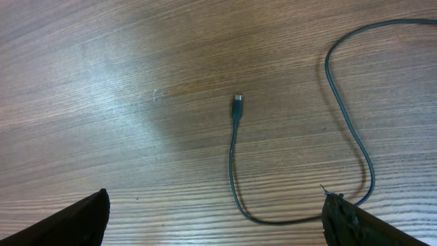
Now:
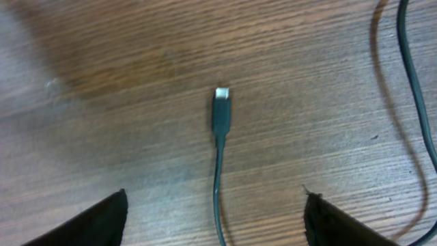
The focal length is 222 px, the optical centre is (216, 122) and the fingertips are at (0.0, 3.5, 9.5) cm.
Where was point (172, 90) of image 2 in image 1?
[213, 95]
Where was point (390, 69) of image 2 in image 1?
[329, 90]
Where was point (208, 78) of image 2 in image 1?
[232, 90]
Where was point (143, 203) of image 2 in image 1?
[190, 158]
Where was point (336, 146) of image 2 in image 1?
[301, 132]
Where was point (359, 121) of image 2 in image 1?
[314, 118]
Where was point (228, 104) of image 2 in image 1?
[241, 104]
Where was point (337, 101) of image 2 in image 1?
[301, 106]
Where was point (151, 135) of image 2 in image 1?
[199, 118]
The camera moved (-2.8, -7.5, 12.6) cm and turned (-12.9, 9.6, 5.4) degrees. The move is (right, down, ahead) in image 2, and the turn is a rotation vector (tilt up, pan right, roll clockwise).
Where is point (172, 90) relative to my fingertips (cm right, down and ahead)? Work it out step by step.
In image 1: (213, 95)
Lens distortion: small
With the camera's turn undone = (213, 95) rotated by (12.9, -9.6, -5.4) degrees = (169, 43)
Parallax in y = 43 - 90 = -47 px
Pixels from centre = 43 - 122 = -79 px
Depth = (focal length * move down - pixels from centre * move ahead) / parallax = (222 * (-7.5) - (-79) * 12.6) / (-47) = (-1665 - (-995.4)) / (-47) = -669.6 / (-47) = 14.2 cm
Right of the camera = (x - centre x) * depth / focal length = (172 - 216) * 14.2 / 222 = -2.8 cm
Down from the camera = (y - centre y) * depth / focal length = (90 - 122) * 14.2 / 222 = -2.0 cm
From the fingertips = (right, down, depth) - fingertips = (-2.8, -2.0, 14.2) - (0.0, 3.5, 9.5) = (-2.8, -5.5, 4.7) cm
Between the fingers? no
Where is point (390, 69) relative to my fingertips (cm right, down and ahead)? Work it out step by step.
In image 1: (329, 90)
Lens distortion: small
With the camera's turn undone = (329, 90) rotated by (12.9, -9.6, -5.4) degrees = (285, 31)
Parallax in x = 285 - 390 = -105 px
Pixels from centre = 285 - 216 = 69 px
Depth = (focal length * move right - pixels from centre * move ahead) / parallax = (222 * (-2.8) - 69 * 12.6) / (-105) = (-621.6 - 869.4) / (-105) = -1491 / (-105) = 14.2 cm
Right of the camera ≈ 11.3 cm
Down from the camera ≈ -3.4 cm
From the fingertips = (right, down, depth) - fingertips = (11.3, -3.4, 14.2) - (0.0, 3.5, 9.5) = (11.3, -6.9, 4.7) cm
Between the fingers? no
